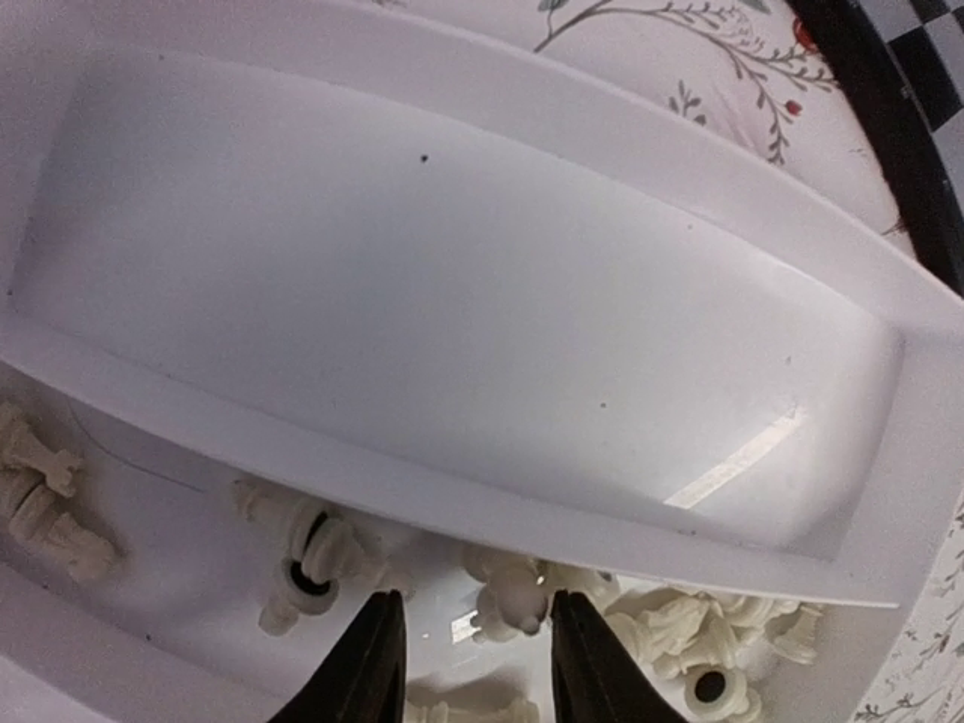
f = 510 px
As far as I can tell, the white plastic tray at (x=393, y=264) is one hundred nine millimetres from the camera.
The approach-axis offset between the TCP and the white pawn at (x=714, y=648) is eight millimetres.
To face the white plastic tray at (x=393, y=264) head-on, the hand should translate nineteen millimetres left and fifty-eight millimetres up.
The sideways correction needed to align the end effector with the white pawn at (x=714, y=648) is sixty-five millimetres right.
To line the gripper up with the white pawn at (x=714, y=648) in its own frame, it must move thirty-six millimetres down.
